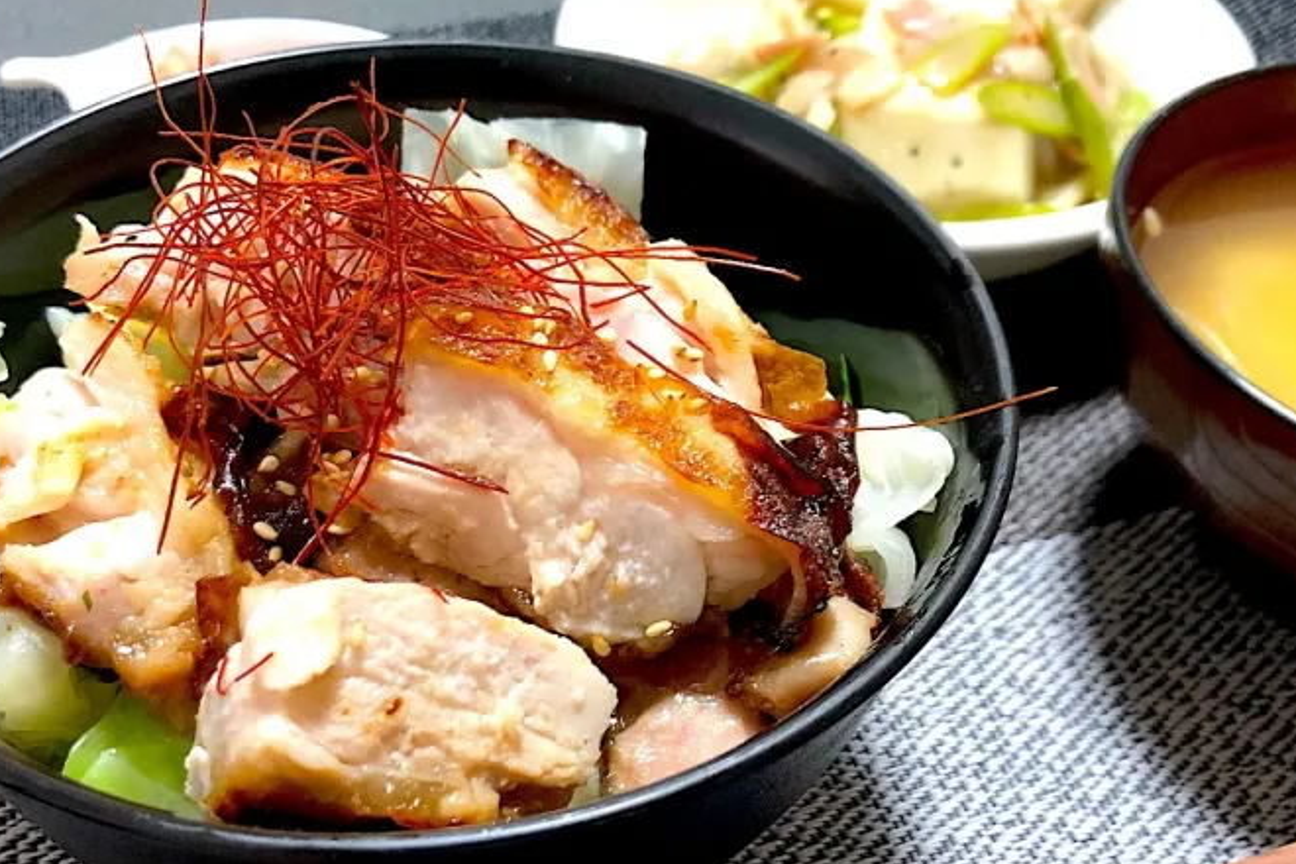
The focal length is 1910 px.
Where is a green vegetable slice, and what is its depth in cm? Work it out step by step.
Position in the image: (1082, 114)
Endpoints: (1047, 20), (1110, 191)
Apparent size = √((1110 - 1047)² + (191 - 20)²) = 182 px
True size ≈ 3.5 cm
Distance = focal length · true size / apparent size = 1910 · 3.5 / 182 = 36.7 cm
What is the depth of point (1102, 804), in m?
0.269
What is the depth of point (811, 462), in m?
0.251
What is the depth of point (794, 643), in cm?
24.1
